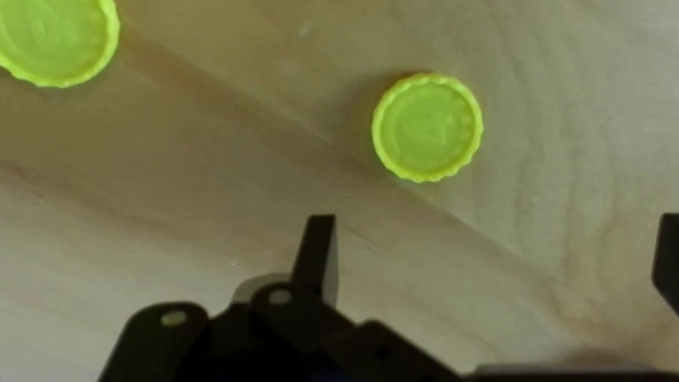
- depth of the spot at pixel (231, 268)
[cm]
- 19.0 centimeters.
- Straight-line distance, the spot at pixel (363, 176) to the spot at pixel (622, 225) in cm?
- 9.0 centimeters.
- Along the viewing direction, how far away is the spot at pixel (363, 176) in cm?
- 17.9 centimeters.
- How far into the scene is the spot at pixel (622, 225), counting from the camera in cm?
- 19.3 centimeters.
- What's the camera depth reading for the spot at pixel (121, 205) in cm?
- 17.8 centimeters.
